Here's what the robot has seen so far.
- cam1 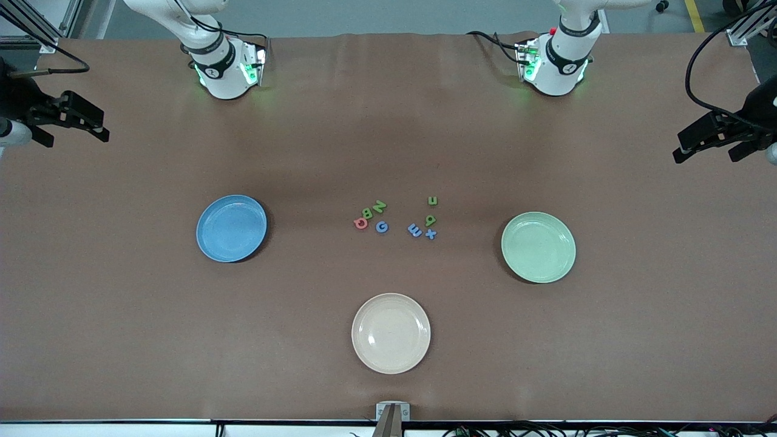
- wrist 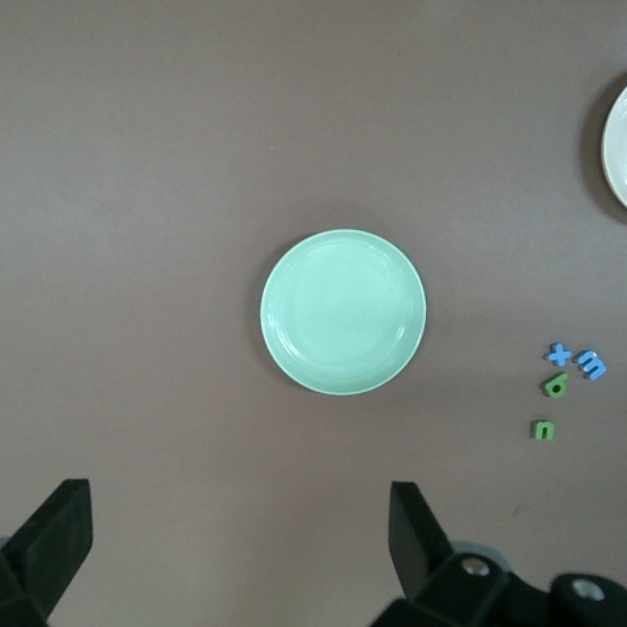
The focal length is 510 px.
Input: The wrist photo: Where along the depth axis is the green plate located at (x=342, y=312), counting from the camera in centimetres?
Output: 62.9
